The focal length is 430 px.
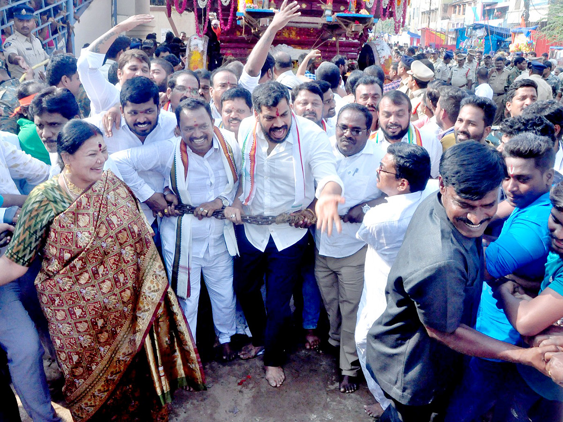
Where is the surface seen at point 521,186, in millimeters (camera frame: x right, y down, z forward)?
(1148, -118, 2043)

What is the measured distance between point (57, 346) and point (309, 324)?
1856mm

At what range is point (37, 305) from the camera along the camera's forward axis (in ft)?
8.86

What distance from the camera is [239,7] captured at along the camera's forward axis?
26.7 feet

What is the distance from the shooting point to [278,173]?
288 cm

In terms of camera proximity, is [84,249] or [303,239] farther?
[303,239]

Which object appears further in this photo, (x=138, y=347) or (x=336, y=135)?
(x=336, y=135)

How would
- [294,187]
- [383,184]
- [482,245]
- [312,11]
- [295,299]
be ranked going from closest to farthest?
1. [482,245]
2. [383,184]
3. [294,187]
4. [295,299]
5. [312,11]

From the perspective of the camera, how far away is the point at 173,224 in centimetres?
295

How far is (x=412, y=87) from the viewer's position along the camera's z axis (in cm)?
570

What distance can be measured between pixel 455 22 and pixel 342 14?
144 ft

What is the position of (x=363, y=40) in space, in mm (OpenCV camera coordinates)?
(2008, -4159, 10438)

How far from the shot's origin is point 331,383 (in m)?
3.04

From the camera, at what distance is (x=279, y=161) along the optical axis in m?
2.85

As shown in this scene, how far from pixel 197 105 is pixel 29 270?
1462mm

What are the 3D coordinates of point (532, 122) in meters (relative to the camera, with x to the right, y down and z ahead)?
(1.62, -0.57, 2.77)

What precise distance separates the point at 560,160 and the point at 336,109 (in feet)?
6.90

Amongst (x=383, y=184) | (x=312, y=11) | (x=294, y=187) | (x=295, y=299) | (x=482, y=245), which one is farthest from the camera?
(x=312, y=11)

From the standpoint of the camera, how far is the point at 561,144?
3352mm

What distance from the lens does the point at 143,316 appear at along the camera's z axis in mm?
2471

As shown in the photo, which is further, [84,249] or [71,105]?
[71,105]

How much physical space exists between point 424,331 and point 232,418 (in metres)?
1.52

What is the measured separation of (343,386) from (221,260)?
1.21 meters
